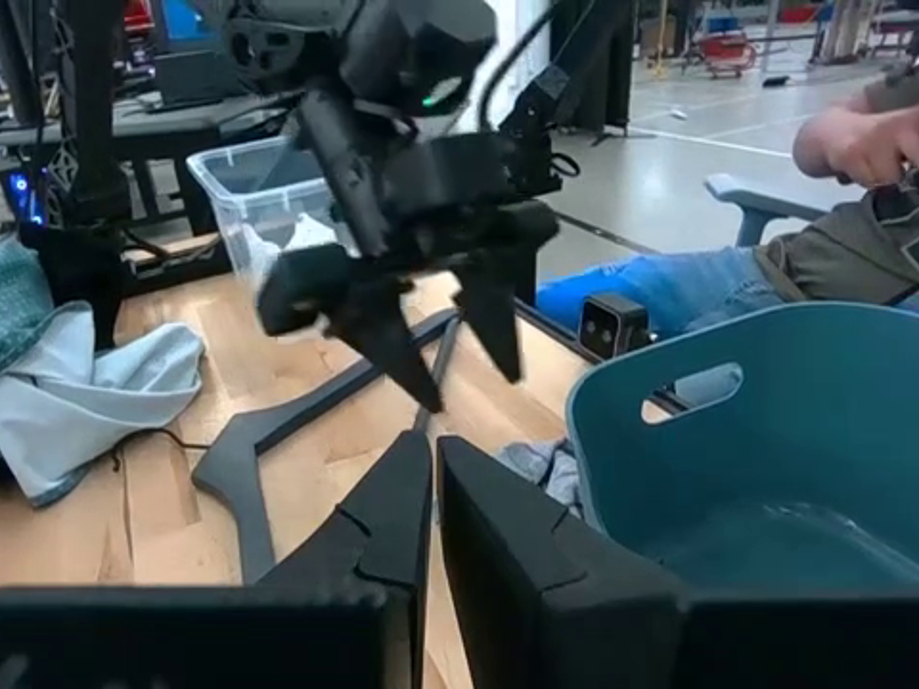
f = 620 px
1. What lateral offset separates the basket at pixel (797,488) from the gripper's fingertips? Answer in metres.
right 0.232 meters
2. Find how much the basket at pixel (797,488) is above or below the end effector axis, per the wrist camera. Answer in metres.
down 0.140 meters
3. How far are you from the white cloth at pixel (69,400)? Measure from the fingertips. Answer in metres.
0.409 meters
4. From the fingertips, how far forward (along the gripper axis) is the basket at pixel (797,488)? Answer in metres.
0.208 meters
